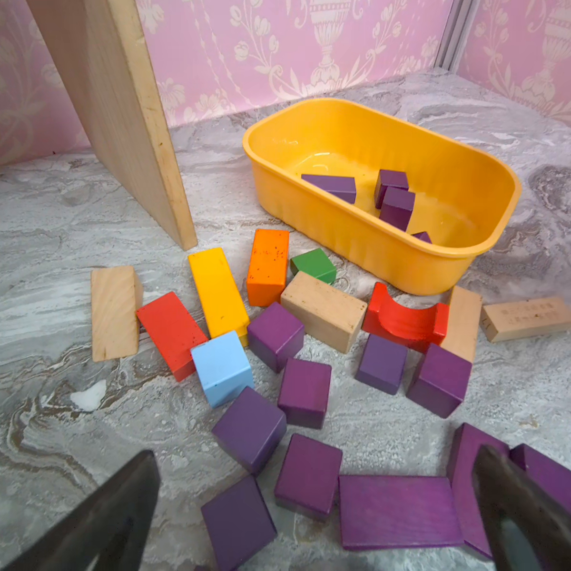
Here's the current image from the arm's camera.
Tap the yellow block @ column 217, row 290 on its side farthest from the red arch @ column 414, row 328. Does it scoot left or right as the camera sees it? right
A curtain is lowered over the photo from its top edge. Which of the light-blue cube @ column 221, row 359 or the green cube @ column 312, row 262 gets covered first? the green cube
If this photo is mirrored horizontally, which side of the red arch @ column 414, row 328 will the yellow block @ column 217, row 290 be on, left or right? right
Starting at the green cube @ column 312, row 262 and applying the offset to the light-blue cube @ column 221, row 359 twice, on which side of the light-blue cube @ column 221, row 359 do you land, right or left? left
